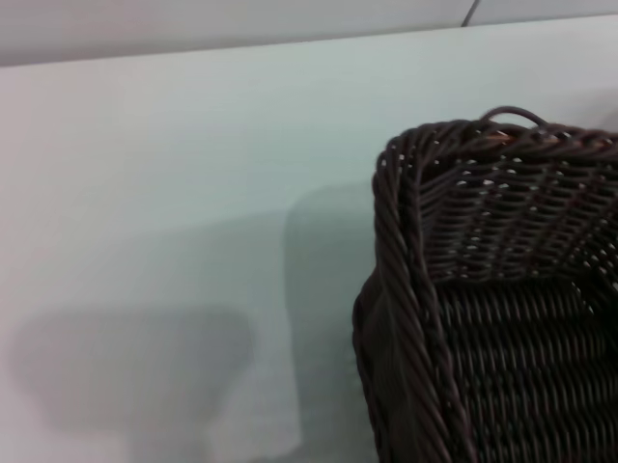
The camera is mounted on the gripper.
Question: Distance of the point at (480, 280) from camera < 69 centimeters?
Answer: yes

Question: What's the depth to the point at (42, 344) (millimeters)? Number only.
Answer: 290

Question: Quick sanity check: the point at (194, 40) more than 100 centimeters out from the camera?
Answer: no

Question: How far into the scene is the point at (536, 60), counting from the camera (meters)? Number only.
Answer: 0.470

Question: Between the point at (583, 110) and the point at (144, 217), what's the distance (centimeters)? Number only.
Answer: 33.6

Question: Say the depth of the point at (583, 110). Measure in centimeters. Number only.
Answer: 45.2

